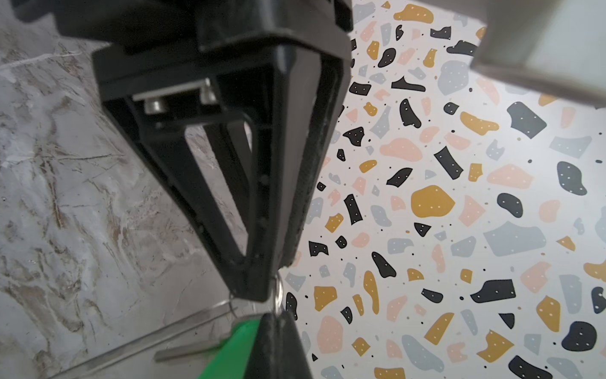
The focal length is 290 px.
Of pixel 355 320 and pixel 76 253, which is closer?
pixel 76 253

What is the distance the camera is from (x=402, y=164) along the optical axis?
561 millimetres

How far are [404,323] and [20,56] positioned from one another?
0.677m

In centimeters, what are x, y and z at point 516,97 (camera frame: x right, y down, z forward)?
(34.9, -14.5, 50.0)

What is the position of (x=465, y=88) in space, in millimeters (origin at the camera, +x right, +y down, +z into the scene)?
(287, -172, 532)

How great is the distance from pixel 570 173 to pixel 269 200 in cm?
55.2

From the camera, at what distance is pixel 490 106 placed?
1.688 ft

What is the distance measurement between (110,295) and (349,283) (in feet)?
1.323

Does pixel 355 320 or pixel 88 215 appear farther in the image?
pixel 355 320

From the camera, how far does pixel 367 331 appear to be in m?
0.549

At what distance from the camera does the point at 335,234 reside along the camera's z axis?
1.963 feet

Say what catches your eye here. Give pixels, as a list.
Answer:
- green key [224, 366]

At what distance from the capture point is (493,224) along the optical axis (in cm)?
49.3

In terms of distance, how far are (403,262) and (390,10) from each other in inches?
19.06

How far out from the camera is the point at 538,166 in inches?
18.83

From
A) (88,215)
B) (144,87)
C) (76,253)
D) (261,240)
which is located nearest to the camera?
(144,87)

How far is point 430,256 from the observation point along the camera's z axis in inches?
20.60

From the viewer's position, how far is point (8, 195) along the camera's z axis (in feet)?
0.846
